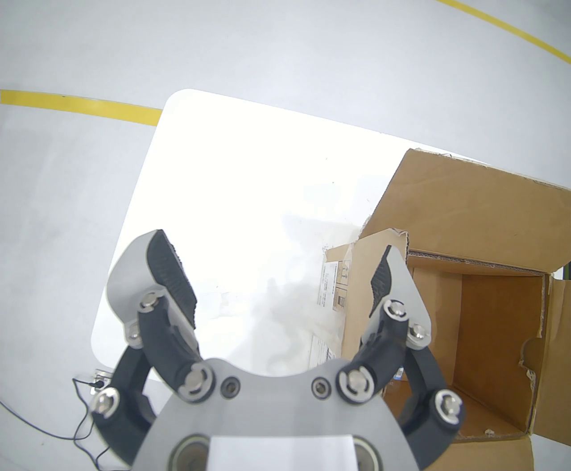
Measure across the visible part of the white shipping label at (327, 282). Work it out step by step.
Actual span ≈ 8.3 cm
Endpoints: (325, 307), (330, 262)
Span in pixels = √((330 − 325)² + (307 − 262)²) = 45 px
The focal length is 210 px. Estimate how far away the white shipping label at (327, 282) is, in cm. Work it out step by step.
Distance = focal length × actual span / span in pixels = 210 × 8.3 / 45 = 38.7 cm
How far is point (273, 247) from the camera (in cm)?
42.0
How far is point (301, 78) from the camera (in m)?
1.15
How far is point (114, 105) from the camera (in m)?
1.09
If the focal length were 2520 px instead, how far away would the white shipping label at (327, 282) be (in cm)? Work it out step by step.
Distance = focal length × actual span / span in pixels = 2520 × 8.3 / 45 = 464.8 cm
